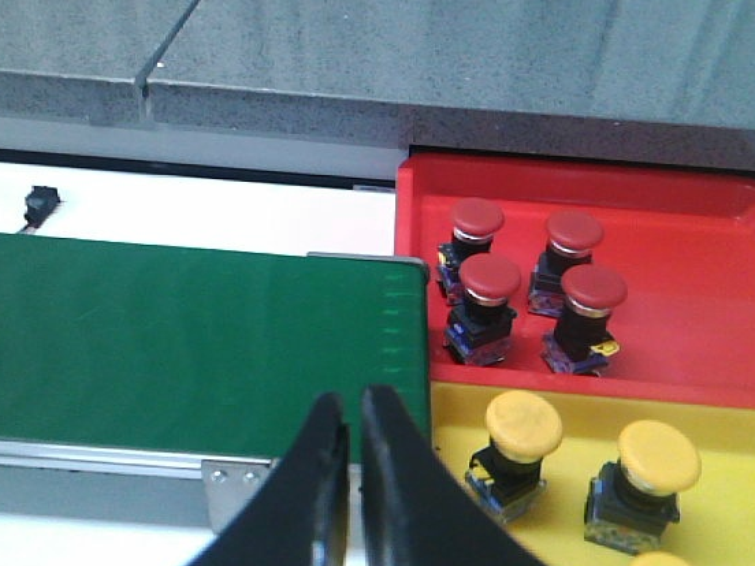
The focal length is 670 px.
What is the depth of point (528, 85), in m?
0.57
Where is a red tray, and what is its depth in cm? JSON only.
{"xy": [699, 242], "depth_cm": 56.6}
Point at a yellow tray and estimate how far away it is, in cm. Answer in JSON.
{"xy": [732, 533], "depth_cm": 37.3}
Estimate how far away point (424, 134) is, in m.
0.56
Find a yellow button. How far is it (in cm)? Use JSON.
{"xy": [523, 423], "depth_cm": 33.2}
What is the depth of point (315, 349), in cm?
37.3
